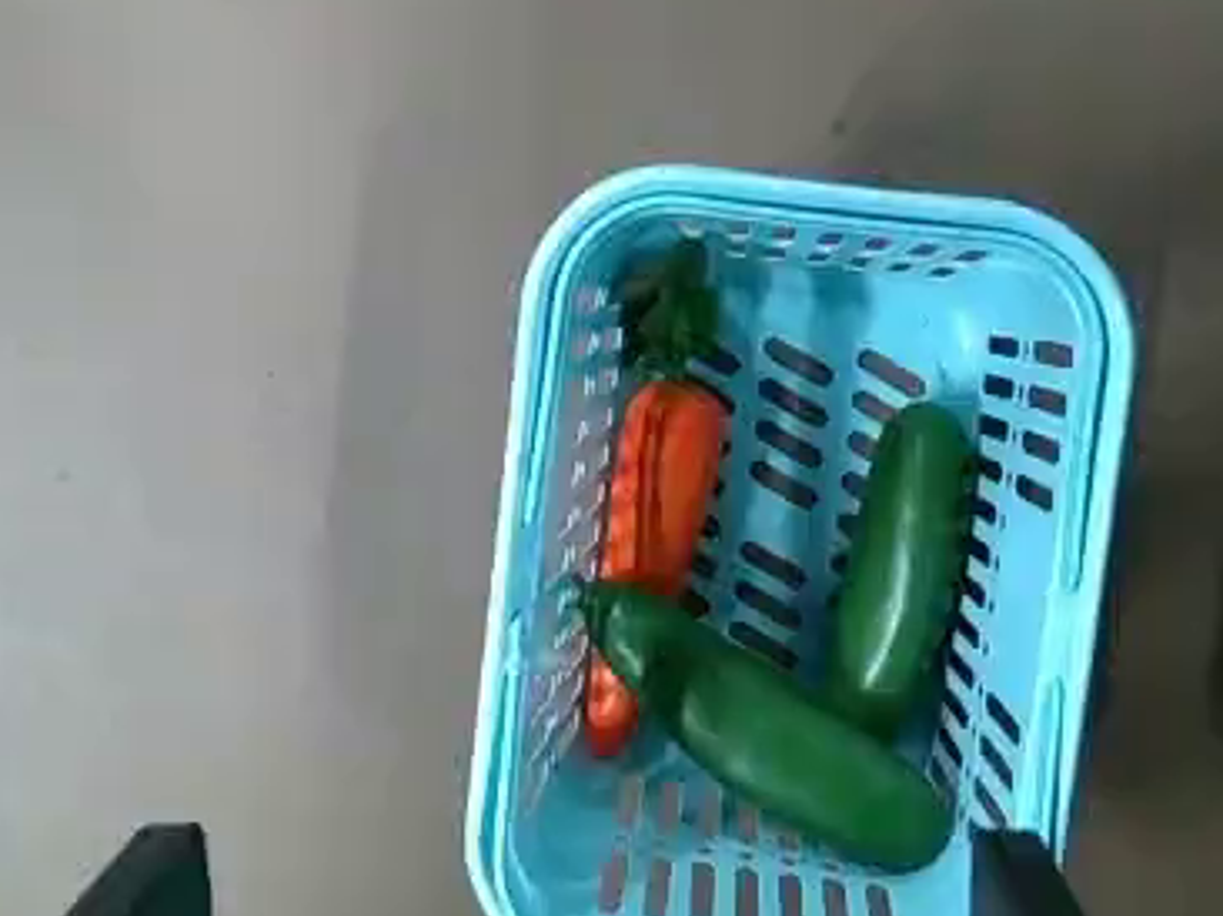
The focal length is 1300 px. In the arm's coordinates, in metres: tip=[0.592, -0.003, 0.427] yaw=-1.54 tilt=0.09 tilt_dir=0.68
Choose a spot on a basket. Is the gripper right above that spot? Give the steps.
Basket: at (623, 874)
Spot straight below the gripper: (703, 476)
Offset right in the picture ≈ -0.029 m
Offset up in the picture ≈ -0.143 m
Picture right, in the arm's axes = (cos(yaw), sin(yaw)) = (cos(-1.54), sin(-1.54)) = (0.031, -1.000)
Picture up, in the arm's axes = (-sin(yaw), cos(yaw)) = (1.000, 0.031)
Move = offset right × picture right + offset up × picture up = -0.029 × (0.031, -1.000) + (-0.143) × (1.000, 0.031) = (-0.144, 0.025) m
New position = tip + move = (0.592, -0.003) + (-0.144, 0.025) = (0.448, 0.022) m
Distance to move = √((-0.144)² + 0.025²) = 0.146 m
Lined up (within 0.02 m)? 0.146 ≥ 0.02, so no
